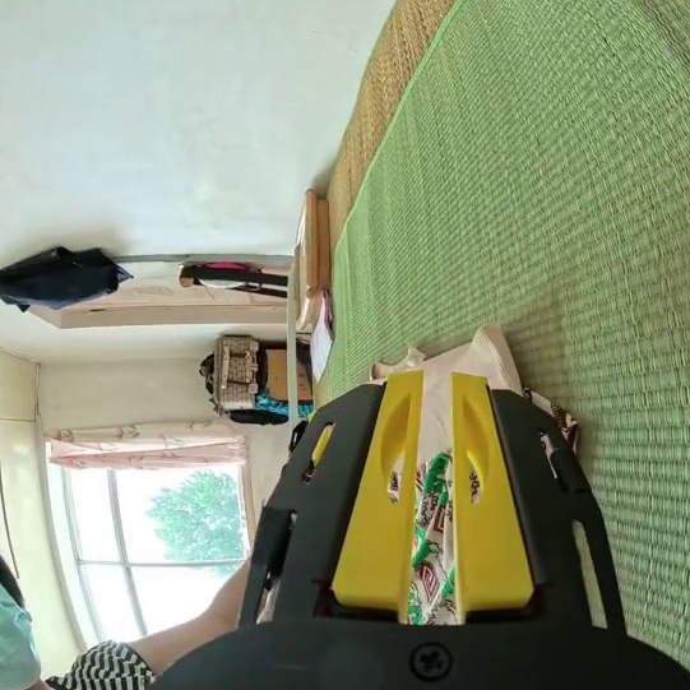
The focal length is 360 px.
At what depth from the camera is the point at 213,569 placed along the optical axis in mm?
3020

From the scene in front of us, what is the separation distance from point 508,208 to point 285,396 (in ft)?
8.34

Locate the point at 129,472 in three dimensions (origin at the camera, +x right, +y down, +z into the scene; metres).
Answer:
(-2.085, 1.093, 3.014)

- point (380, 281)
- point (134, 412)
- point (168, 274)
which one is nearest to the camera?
point (380, 281)

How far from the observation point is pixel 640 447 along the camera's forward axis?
0.374ft

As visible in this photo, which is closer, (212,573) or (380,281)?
(380,281)

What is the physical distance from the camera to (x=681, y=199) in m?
0.10

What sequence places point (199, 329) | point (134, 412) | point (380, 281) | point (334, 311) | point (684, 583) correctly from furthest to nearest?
point (134, 412)
point (199, 329)
point (334, 311)
point (380, 281)
point (684, 583)

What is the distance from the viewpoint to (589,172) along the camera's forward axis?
0.15 m

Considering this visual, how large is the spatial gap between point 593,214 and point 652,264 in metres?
0.05

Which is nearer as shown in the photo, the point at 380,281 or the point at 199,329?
the point at 380,281

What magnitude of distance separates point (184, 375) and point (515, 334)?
3.30m

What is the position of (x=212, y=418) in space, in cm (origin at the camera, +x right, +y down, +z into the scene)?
(-119.4, 61.6, 310.1)

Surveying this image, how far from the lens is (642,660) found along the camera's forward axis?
0.03 meters

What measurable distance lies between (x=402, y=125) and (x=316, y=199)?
0.65 metres

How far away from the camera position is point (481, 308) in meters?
0.26

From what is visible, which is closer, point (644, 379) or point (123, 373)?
point (644, 379)

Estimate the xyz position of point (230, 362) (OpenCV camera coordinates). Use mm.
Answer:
(-820, 112, 2544)

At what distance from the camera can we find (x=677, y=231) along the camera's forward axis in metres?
0.10

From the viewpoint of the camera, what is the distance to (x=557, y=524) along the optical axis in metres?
0.06

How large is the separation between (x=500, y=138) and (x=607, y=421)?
220mm

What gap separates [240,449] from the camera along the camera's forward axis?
10.165ft

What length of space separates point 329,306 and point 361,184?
37.1cm
